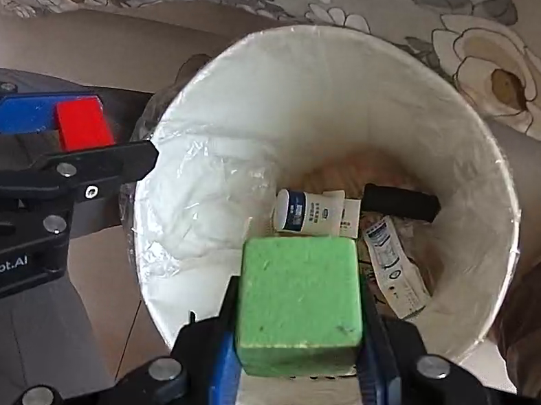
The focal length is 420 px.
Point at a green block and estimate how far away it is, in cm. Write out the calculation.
Location: (298, 305)
Opposite edges: (237, 306), (361, 306)
Size in pixels = 361 - 237 = 124 px
True size ~ 2.8 cm
Depth = focal length * true size / size in pixels = 420 * 2.8 / 124 = 9.5 cm
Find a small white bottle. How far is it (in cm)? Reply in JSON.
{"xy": [305, 211], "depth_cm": 44.3}
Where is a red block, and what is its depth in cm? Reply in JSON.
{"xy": [82, 122], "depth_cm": 15.7}
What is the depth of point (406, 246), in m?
0.472
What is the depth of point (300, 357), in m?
0.091
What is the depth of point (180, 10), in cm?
57.3
